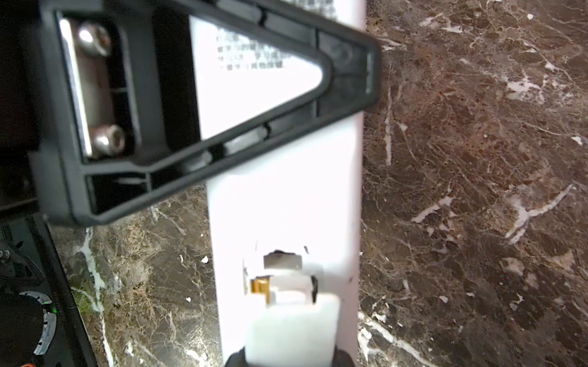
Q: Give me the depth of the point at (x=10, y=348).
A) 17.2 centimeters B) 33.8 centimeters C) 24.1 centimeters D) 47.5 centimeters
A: C) 24.1 centimeters
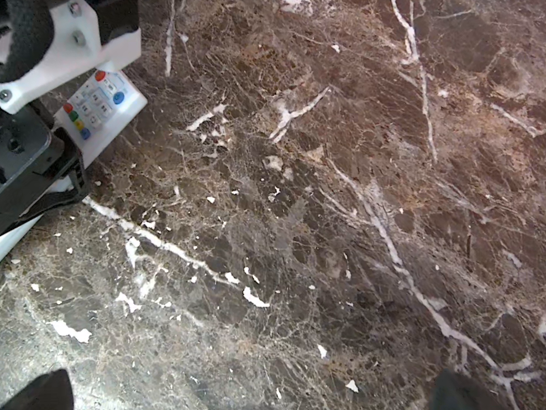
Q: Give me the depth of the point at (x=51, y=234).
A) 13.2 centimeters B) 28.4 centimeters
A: B) 28.4 centimeters
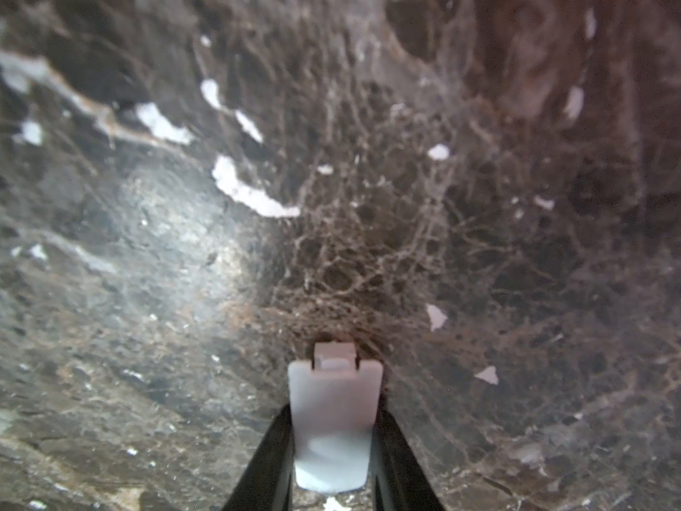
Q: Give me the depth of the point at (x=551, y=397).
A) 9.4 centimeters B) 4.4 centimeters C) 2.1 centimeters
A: A) 9.4 centimeters
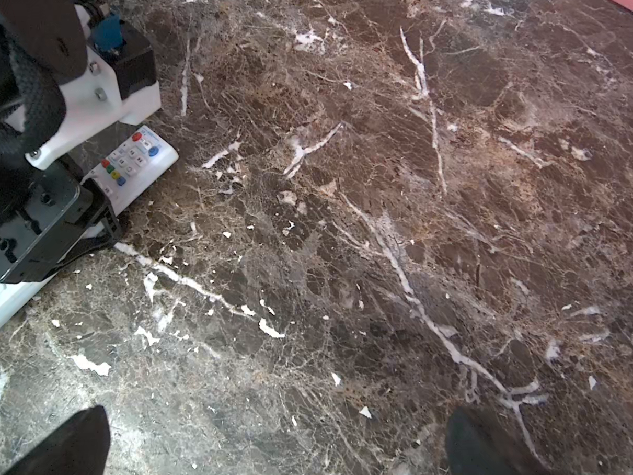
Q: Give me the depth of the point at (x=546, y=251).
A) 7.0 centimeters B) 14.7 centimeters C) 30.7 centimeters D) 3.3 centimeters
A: C) 30.7 centimeters
